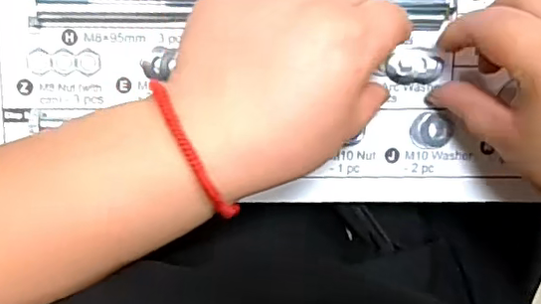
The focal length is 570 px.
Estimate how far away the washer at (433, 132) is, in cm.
32.9
